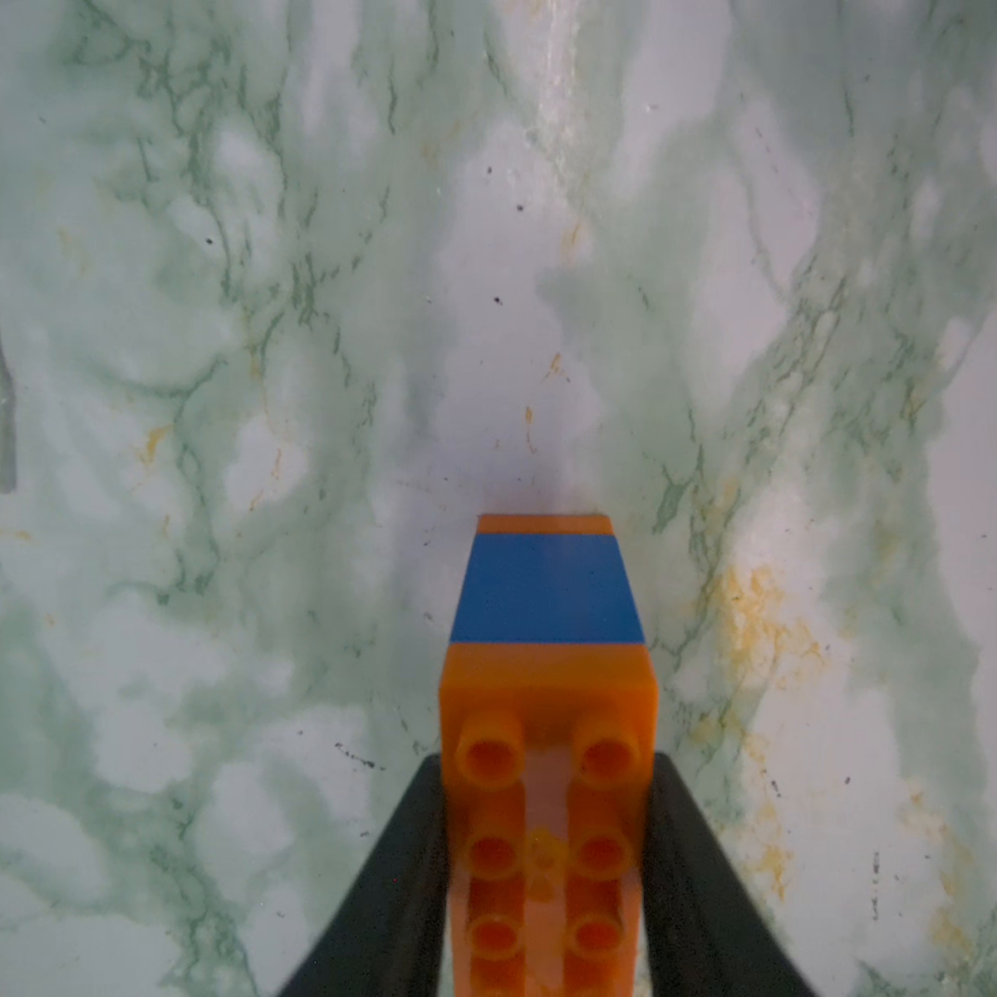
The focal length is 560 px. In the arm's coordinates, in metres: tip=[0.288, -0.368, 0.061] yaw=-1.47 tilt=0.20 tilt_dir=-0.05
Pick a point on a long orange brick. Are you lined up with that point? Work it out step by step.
Long orange brick: pixel (544, 692)
Going straight down, the gripper lands at: (534, 784)
Offset right in the image ≈ 0.002 m
Offset up in the image ≈ 0.026 m
Image right, in the arm's axes = (cos(yaw), sin(yaw)) = (cos(-1.47), sin(-1.47)) = (0.101, -0.995)
Image up, in the arm's axes = (-sin(yaw), cos(yaw)) = (0.995, 0.101)
Move = offset right × image right + offset up × image up = 0.002 × (0.101, -0.995) + 0.026 × (0.995, 0.101) = (0.026, 0.001) m
Goal = tip + move = (0.288, -0.368) + (0.026, 0.001) = (0.314, -0.367) m
Length of the move = √(0.026² + 0.001²) = 0.026 m
Lined up (within 0.02 m)? 0.026 ≥ 0.02, so no
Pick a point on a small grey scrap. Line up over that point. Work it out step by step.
Small grey scrap: pixel (7, 433)
Going straight down, the gripper lands at: (534, 784)
Offset right in the image ≈ -0.112 m
Offset up in the image ≈ 0.049 m
Image right, in the arm's axes = (cos(yaw), sin(yaw)) = (cos(-1.47), sin(-1.47)) = (0.101, -0.995)
Image up, in the arm's axes = (-sin(yaw), cos(yaw)) = (0.995, 0.101)
Move = offset right × image right + offset up × image up = -0.112 × (0.101, -0.995) + 0.049 × (0.995, 0.101) = (0.037, 0.116) m
Goal = tip + move = (0.288, -0.368) + (0.037, 0.116) = (0.325, -0.252) m
Length of the move = √(0.037² + 0.116²) = 0.122 m
Lined up before the move (within 0.02 m)? 0.122 ≥ 0.02, so no
